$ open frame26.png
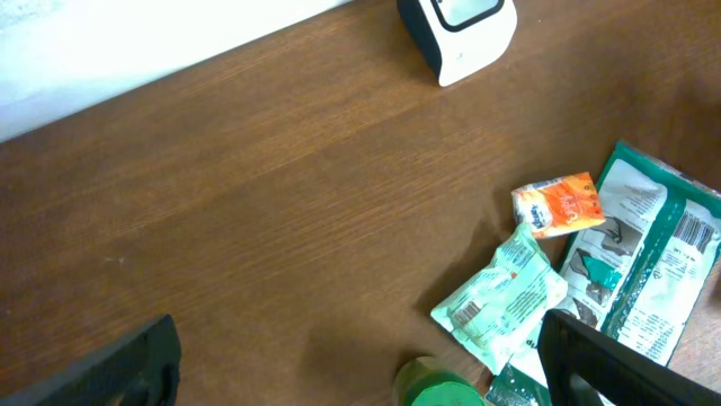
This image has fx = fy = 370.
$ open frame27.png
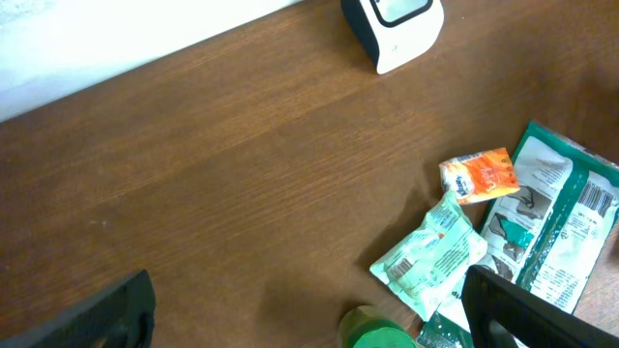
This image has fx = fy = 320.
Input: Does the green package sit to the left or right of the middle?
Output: Right.
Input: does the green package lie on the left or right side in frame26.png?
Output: Right.
